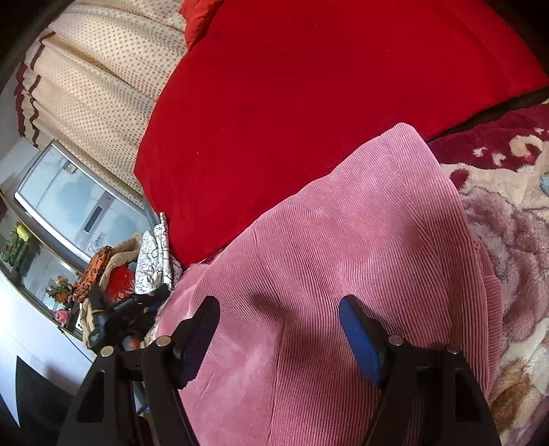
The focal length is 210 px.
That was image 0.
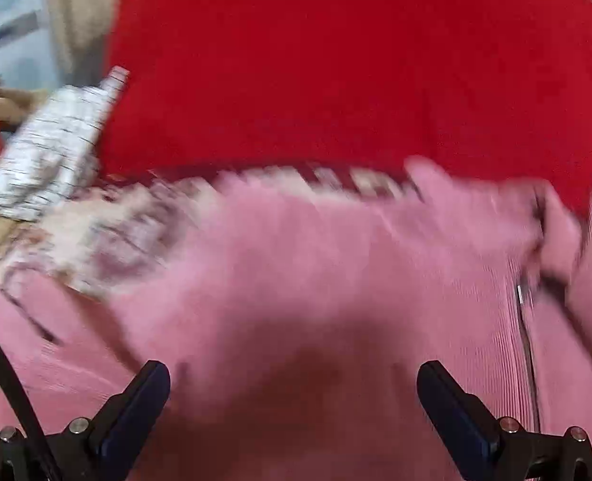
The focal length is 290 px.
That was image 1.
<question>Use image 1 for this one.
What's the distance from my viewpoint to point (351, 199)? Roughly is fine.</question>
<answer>26 centimetres</answer>
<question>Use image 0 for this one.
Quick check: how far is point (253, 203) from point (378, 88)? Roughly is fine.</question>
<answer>32 centimetres</answer>
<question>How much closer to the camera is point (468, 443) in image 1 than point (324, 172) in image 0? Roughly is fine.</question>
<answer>26 centimetres</answer>
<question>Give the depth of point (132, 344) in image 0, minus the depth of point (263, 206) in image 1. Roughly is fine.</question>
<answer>7 centimetres</answer>
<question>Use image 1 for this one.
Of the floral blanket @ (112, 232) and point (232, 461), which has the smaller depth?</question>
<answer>point (232, 461)</answer>
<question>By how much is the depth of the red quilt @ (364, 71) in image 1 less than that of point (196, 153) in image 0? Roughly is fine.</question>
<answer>13 centimetres</answer>
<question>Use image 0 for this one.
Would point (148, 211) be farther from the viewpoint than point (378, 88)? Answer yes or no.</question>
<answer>yes</answer>
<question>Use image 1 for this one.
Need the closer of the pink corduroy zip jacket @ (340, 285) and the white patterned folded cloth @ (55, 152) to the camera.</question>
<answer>the pink corduroy zip jacket</answer>
